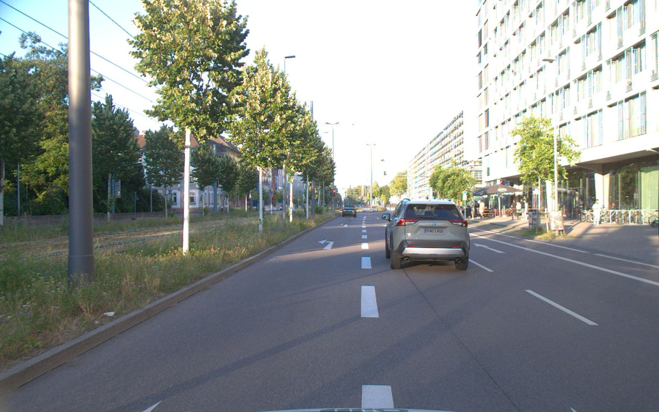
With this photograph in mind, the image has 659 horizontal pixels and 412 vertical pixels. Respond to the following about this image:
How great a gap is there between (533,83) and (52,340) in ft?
174

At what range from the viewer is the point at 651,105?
31.3m

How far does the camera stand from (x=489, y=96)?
79227 mm

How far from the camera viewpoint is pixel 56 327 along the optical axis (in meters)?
6.07

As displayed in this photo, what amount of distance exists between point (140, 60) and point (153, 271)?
18.5 feet

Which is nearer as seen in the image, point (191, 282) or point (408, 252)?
point (191, 282)

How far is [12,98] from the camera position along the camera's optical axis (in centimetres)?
2280

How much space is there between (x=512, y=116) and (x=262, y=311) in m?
56.9

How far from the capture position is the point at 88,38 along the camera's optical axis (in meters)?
8.26

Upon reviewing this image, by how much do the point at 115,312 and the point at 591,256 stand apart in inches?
587

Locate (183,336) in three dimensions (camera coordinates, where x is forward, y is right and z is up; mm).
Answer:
(6337, -1731, -1454)

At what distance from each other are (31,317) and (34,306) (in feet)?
2.52

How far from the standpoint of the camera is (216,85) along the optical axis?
13.5 metres

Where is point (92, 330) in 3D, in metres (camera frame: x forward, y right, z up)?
(6.12, -2.67, -1.35)

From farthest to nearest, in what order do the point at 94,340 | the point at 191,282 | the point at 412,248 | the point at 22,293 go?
the point at 412,248
the point at 191,282
the point at 22,293
the point at 94,340

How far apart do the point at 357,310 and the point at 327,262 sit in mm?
6686

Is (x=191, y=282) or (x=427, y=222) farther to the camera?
(x=427, y=222)

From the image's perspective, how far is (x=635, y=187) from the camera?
55027 mm

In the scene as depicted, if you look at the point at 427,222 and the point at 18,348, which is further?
the point at 427,222

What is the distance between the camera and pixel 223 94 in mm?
13756

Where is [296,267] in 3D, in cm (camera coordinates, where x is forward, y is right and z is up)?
(1333, -92, -149)

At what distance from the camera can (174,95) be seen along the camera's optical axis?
13132mm

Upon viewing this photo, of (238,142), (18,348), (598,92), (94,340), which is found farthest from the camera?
(598,92)
